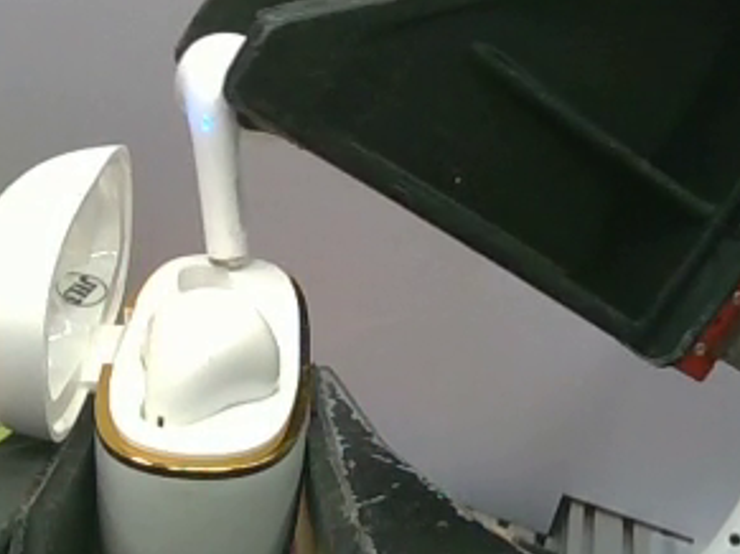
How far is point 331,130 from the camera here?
0.135m

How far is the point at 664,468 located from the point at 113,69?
52.3 cm

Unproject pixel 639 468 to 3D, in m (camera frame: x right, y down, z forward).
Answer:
(0.202, 0.144, 0.785)

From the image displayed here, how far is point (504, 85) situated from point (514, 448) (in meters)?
0.682

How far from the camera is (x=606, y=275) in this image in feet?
0.541

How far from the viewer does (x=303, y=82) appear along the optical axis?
5.13 inches

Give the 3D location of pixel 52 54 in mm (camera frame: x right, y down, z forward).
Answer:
(-256, -179, 769)

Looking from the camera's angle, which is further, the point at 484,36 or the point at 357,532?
the point at 484,36

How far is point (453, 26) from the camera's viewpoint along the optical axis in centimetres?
13.8

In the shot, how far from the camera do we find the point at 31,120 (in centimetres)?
79.3

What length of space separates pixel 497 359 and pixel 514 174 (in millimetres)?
633

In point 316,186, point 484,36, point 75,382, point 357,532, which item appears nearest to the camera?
point 357,532

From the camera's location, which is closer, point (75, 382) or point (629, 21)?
point (75, 382)

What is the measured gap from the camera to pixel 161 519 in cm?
10.0

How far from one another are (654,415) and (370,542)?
28.36 inches

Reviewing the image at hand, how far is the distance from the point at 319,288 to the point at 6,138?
0.294 m

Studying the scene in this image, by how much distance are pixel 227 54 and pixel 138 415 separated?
0.172 ft

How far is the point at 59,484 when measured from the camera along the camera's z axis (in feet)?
0.303

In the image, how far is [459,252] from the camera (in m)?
0.751

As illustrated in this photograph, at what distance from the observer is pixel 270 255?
786mm

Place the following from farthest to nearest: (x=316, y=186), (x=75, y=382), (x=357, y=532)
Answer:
(x=316, y=186)
(x=75, y=382)
(x=357, y=532)

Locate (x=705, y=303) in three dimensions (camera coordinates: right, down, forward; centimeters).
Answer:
(5.2, 0.4, 16.0)

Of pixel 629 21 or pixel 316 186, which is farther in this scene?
pixel 316 186
